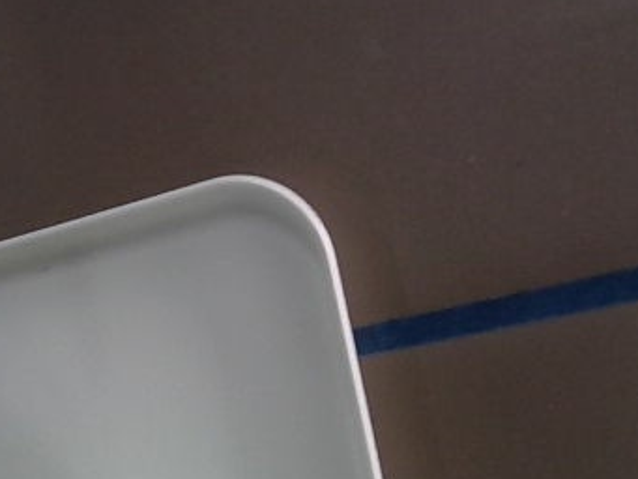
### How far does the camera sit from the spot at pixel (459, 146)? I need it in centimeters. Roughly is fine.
28 cm.

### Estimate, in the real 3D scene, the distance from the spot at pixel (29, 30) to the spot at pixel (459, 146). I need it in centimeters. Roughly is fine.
16 cm.

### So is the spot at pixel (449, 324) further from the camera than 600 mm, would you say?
No.

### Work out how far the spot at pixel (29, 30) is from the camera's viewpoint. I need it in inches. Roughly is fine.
12 in.

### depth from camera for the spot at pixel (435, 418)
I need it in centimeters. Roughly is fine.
28 cm.

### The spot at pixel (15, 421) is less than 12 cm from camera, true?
No.

